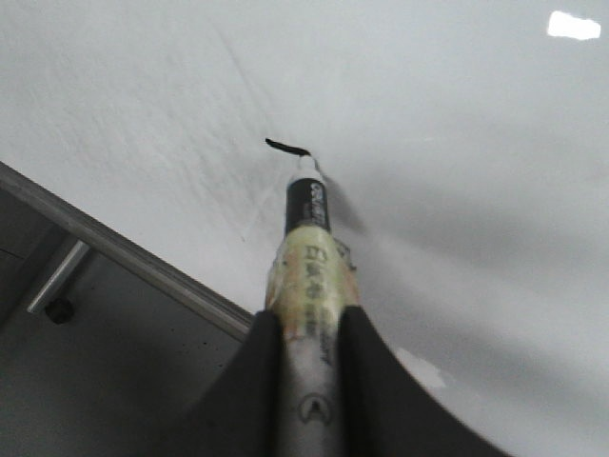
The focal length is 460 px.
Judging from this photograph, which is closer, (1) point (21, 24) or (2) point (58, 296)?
(1) point (21, 24)

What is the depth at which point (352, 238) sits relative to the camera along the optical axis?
0.192 meters

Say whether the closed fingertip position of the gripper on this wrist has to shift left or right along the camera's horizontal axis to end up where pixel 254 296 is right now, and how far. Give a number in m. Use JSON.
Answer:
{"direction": "left", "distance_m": 0.028}

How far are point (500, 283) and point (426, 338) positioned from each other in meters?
0.043

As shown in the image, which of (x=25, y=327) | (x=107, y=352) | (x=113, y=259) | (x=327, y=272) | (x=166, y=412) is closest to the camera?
(x=327, y=272)

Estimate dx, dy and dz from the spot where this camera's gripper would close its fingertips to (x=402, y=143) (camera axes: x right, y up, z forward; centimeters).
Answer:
(3.2, 5.8, 4.6)

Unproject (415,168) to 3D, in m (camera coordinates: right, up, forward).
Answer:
(0.038, 0.018, 0.164)

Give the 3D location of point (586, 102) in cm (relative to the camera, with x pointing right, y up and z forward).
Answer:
(7.6, 3.2, 12.9)

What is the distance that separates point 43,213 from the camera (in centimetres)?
30.8

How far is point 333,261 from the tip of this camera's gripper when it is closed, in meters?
0.023

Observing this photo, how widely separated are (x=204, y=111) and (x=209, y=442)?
166mm

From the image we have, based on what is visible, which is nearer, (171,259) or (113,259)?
(171,259)

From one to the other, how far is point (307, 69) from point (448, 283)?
0.313ft

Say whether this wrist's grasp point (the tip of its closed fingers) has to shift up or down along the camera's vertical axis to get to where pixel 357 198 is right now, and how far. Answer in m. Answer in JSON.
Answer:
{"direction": "up", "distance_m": 0.040}

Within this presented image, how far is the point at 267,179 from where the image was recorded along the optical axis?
0.203 m

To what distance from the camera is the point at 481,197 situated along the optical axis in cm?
15.6

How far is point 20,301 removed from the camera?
51.04 inches

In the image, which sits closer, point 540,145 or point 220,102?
point 540,145

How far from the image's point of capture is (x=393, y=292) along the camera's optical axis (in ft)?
0.631

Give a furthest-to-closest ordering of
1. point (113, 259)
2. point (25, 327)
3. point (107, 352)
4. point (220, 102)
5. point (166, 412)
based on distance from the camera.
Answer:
point (25, 327) → point (107, 352) → point (166, 412) → point (113, 259) → point (220, 102)

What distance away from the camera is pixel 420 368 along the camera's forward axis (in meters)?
0.202

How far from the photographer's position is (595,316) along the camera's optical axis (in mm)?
153

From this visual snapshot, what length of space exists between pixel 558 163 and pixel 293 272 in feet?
0.280

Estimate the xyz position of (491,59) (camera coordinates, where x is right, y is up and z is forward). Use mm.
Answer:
(53, 46, 137)

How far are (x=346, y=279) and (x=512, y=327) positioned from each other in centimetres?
7.9

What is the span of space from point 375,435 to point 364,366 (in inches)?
0.78

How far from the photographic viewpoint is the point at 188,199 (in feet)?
0.774
